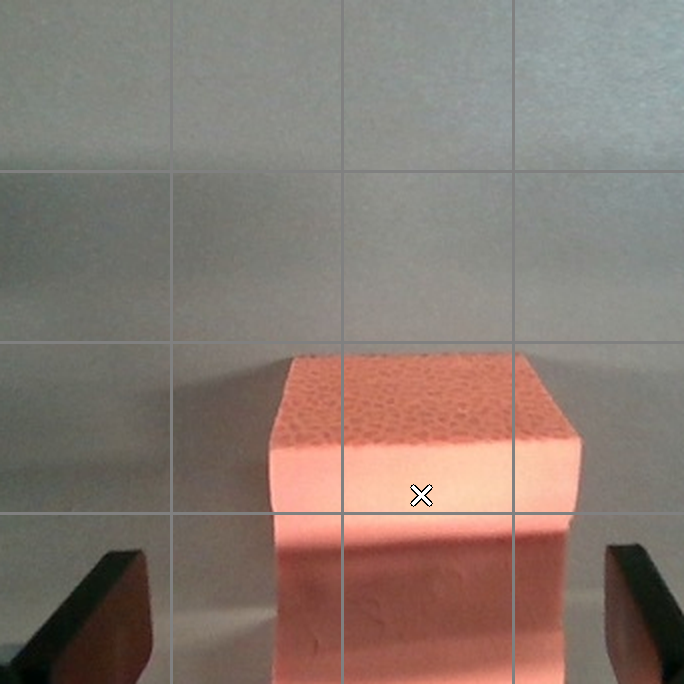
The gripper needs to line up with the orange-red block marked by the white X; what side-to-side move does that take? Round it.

1 cm right.

